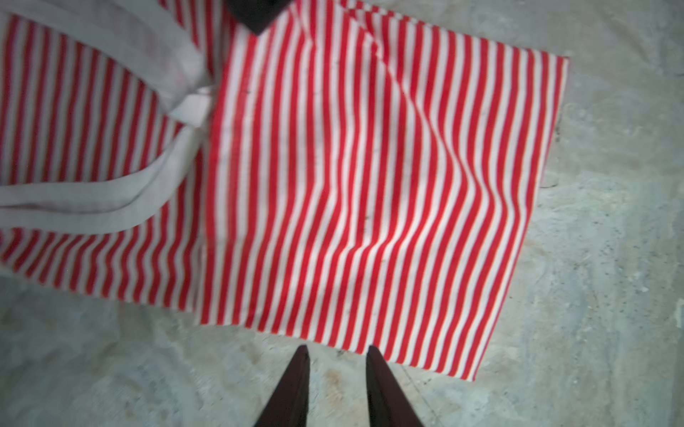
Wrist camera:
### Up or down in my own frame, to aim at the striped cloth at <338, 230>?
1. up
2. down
1. up

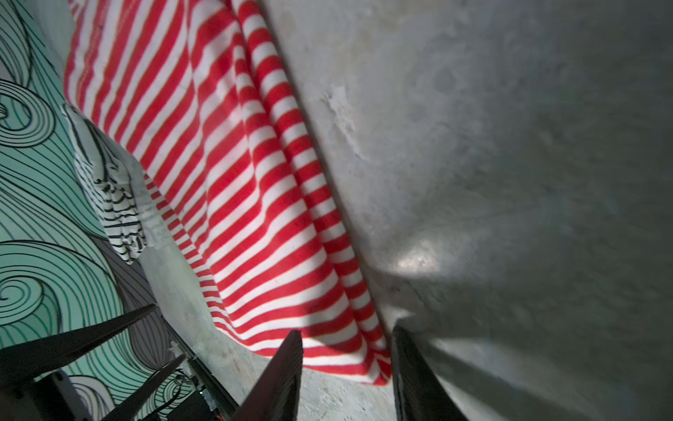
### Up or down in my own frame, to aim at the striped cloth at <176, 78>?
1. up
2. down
1. up

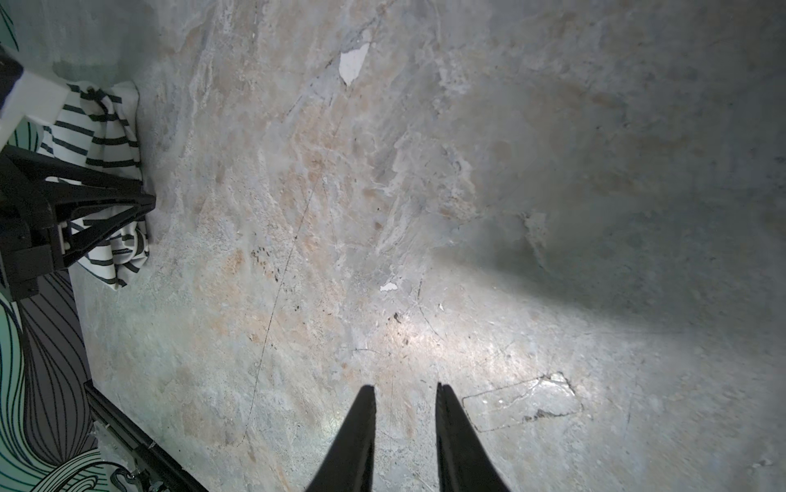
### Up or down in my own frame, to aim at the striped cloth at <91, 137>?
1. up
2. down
1. up

